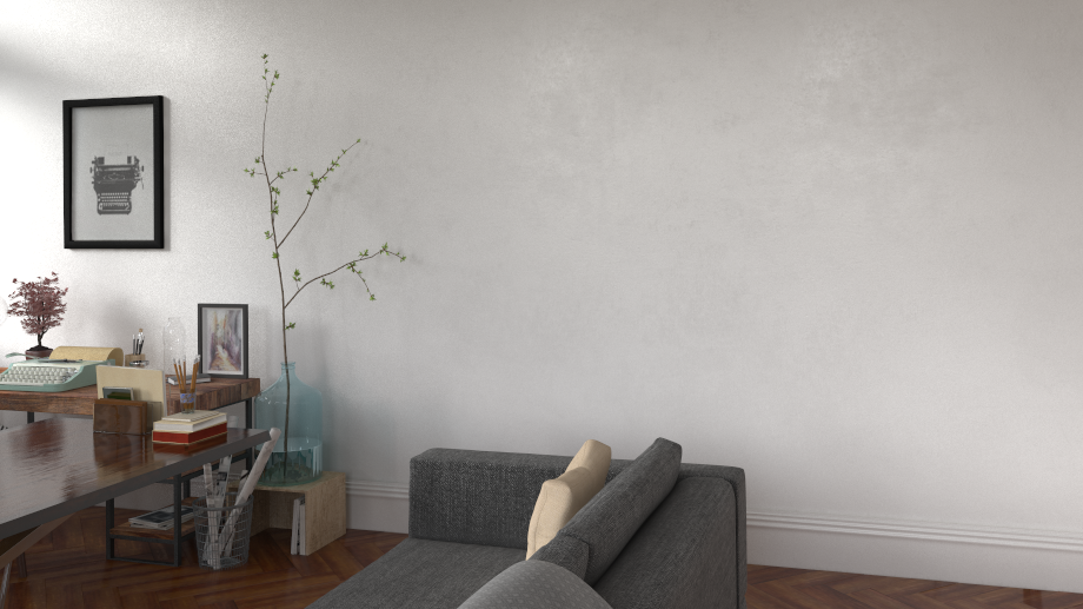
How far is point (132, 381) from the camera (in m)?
3.980
